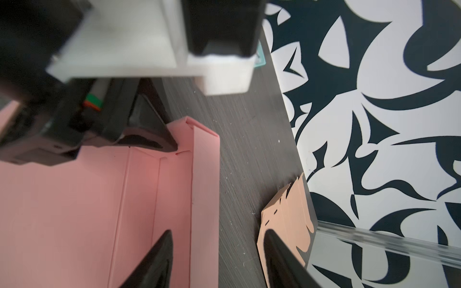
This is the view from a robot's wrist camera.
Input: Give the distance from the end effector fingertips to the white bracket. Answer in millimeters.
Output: 98 mm
